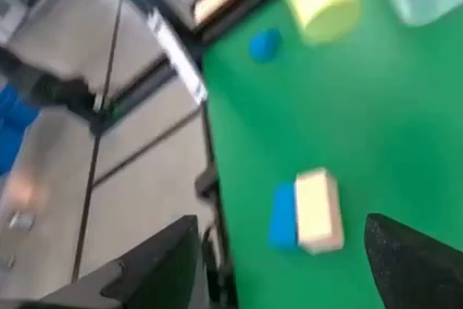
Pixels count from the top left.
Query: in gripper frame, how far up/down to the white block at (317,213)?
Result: Down by 0.081 metres.
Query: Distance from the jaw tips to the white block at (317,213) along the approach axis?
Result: Approx. 0.163 metres.
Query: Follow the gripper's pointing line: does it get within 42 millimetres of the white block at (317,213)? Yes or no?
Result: No.
